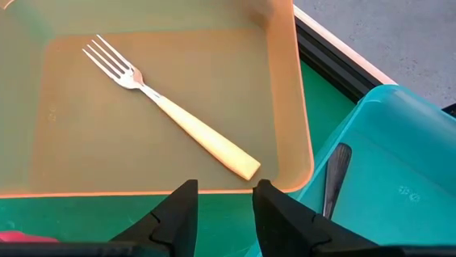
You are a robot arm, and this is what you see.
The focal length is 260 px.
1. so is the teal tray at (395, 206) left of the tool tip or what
No.
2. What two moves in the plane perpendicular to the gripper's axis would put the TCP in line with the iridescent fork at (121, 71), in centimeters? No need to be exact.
Shift 9 centimeters to the left and 3 centimeters up.
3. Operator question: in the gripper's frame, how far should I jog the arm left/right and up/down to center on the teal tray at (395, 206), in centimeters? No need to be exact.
To center the teal tray at (395, 206) on the tool axis, the gripper moves 15 centimeters to the right and 7 centimeters down.
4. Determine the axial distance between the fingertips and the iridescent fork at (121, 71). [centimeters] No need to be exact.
Approx. 18 centimeters.
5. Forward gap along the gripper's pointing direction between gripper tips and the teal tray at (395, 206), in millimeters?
94 millimeters more.
